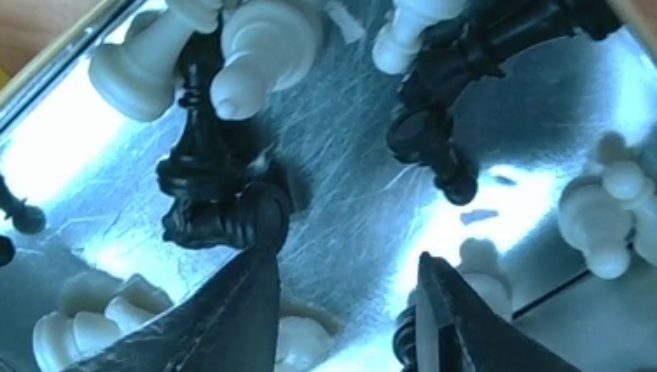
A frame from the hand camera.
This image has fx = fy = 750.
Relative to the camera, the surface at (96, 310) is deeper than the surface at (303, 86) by 3.5cm.
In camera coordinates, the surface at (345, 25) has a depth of 15.8cm.
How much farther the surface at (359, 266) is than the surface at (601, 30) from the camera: 5.6cm.
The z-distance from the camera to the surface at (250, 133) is 17.5cm.
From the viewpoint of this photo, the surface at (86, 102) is 17.8cm away.
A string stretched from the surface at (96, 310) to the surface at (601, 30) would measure 14.4cm.
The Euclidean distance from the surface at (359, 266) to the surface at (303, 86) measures 4.9cm.
